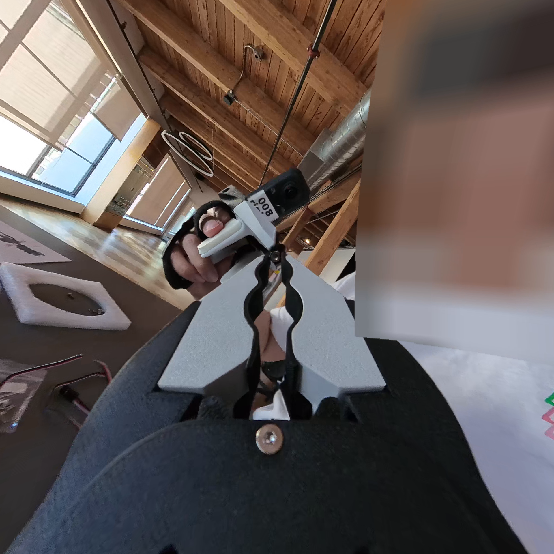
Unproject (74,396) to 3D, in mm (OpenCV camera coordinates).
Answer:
(-174, 102, 199)

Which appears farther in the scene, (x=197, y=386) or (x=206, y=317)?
(x=206, y=317)

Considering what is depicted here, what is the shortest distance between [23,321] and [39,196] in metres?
5.474

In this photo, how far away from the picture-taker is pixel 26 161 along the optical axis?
12.303 feet

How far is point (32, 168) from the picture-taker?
12.783 feet

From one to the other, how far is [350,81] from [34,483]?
3.179m

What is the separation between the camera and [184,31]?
312.3 cm

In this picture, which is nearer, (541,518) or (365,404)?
(365,404)

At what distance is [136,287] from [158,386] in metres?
0.532

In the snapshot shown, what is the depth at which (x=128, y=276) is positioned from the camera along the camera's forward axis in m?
3.378

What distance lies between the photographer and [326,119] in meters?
3.098

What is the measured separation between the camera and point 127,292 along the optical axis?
0.464m

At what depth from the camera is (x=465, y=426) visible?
0.183m

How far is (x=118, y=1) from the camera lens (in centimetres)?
305.6

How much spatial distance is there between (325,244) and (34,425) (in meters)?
2.481

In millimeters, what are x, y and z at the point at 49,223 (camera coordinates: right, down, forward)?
(-3394, -802, 3463)

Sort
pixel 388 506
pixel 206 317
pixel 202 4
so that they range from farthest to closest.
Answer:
pixel 202 4, pixel 206 317, pixel 388 506
